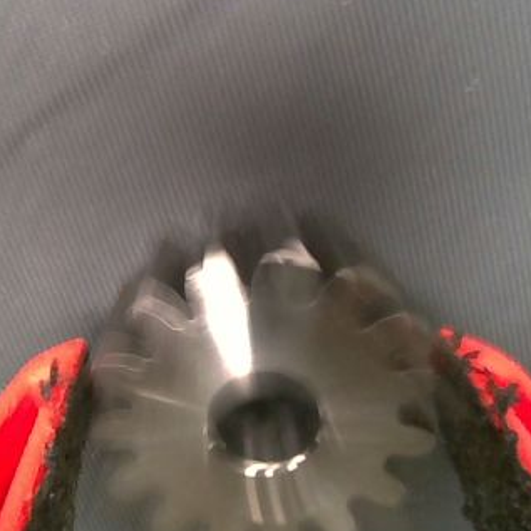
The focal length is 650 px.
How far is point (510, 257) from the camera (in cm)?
12.0
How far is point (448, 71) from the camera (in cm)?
11.1
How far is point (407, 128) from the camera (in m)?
0.113
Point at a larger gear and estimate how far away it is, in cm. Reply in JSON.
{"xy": [257, 404], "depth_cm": 8.6}
